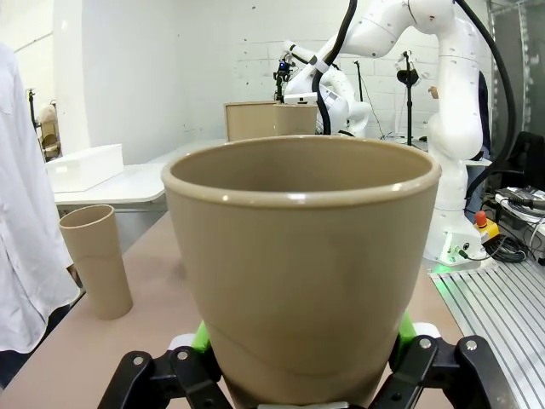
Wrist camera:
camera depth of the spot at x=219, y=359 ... 9.2 cm
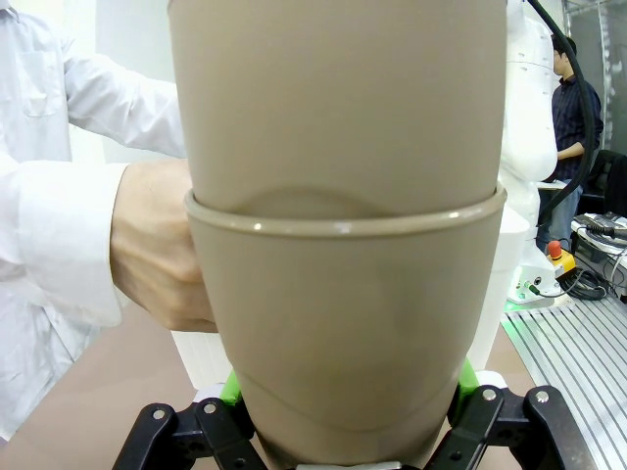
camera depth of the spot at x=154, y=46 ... 204.4 cm
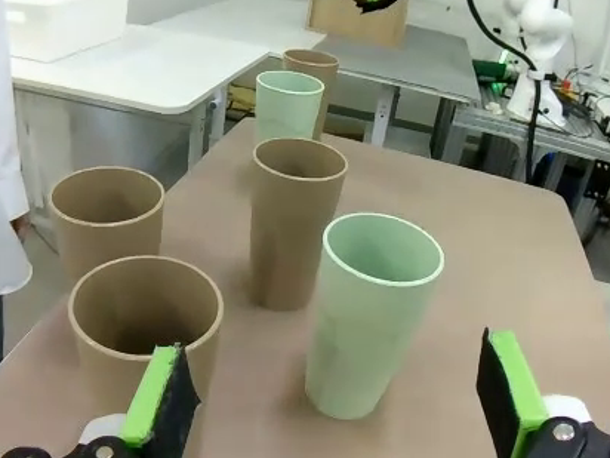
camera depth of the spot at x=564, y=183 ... 221.4 cm
